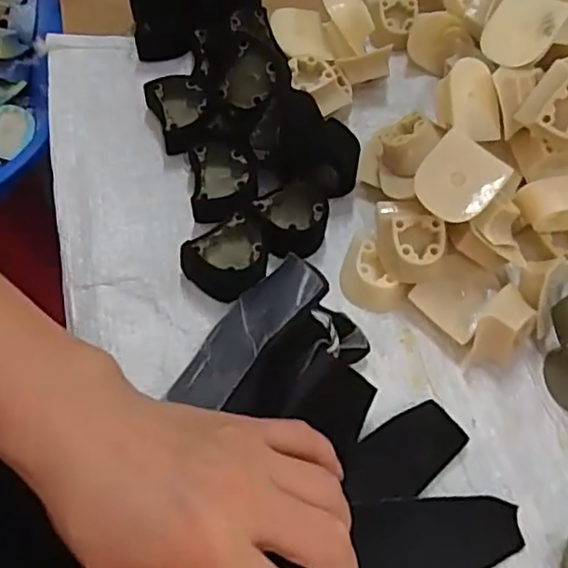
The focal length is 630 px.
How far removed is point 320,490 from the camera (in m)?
0.28

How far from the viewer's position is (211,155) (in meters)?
0.40

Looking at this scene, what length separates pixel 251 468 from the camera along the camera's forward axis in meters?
0.27

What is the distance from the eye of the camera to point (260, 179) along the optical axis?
38.0 cm

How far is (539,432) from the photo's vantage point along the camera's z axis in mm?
371

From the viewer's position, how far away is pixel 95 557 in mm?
256

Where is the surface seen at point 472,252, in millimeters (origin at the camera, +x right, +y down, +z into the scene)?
(112, -21, 379)

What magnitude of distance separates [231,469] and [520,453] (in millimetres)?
181

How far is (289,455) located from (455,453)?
0.11 m

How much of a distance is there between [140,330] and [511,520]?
22.1cm

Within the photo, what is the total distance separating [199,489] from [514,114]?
0.907 ft

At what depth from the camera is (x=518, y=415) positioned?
0.37 metres

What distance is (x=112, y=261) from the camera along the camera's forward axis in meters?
0.38

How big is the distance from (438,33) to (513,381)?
0.25 metres

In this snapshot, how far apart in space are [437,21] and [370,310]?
22.3cm

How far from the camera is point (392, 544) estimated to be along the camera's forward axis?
12.95 inches

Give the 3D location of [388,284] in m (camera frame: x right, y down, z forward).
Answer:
(0.061, -0.003, 0.380)

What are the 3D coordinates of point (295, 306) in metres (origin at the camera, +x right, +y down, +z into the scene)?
(0.005, 0.010, 0.343)
